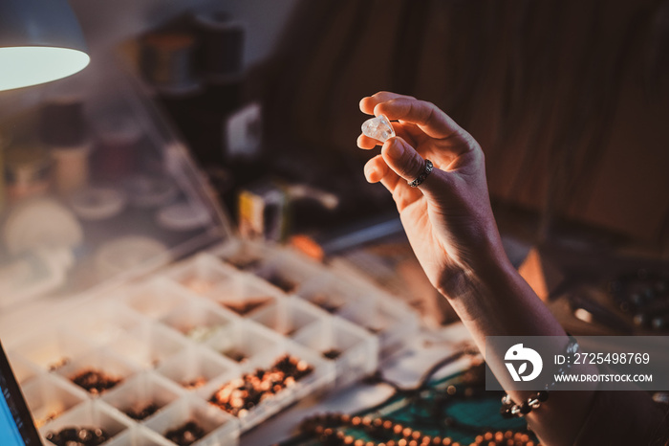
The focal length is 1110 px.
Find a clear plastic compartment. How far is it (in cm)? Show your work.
Position in the image: (268, 397)
Edge pixels: (211, 403), (332, 364)
Size in pixels = √((332 − 211)² + (403 − 364)²) = 127 px
True size ≈ 10.0 cm
Distance from the camera = focal length × true size / size in pixels = 1110 × 10.0 / 127 = 87.4 cm
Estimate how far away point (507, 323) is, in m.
0.737
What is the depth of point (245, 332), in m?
0.946
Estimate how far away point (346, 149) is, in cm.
127.3
